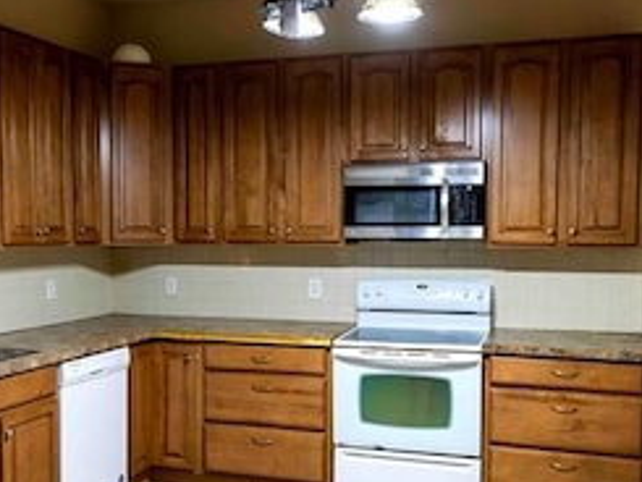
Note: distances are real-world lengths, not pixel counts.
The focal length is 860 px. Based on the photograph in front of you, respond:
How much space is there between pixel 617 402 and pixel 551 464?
0.42 metres

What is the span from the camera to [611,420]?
404 centimetres

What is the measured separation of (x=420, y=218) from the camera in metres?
4.51

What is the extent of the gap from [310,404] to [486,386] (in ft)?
2.89

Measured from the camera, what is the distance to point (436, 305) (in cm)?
474

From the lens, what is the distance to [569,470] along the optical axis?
4.07 meters

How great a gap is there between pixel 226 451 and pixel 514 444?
146 cm

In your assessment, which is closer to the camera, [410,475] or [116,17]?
[410,475]

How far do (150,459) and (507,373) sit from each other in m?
1.94

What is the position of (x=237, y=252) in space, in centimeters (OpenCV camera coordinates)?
(-52, 8, 513)

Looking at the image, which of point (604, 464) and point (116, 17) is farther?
point (116, 17)

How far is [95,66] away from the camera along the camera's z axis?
4.57 meters

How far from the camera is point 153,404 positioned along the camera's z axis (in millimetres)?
4536

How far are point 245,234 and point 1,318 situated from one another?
55.1 inches

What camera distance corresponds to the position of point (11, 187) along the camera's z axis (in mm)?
3854

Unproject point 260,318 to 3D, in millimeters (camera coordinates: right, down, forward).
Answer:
(-374, 467, 5086)

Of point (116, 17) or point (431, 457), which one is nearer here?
point (431, 457)

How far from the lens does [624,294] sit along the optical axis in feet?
15.2

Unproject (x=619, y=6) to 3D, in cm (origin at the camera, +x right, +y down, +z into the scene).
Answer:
(149, -118, 461)

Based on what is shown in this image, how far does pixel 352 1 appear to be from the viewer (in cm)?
489

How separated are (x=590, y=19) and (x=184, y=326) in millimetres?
2673
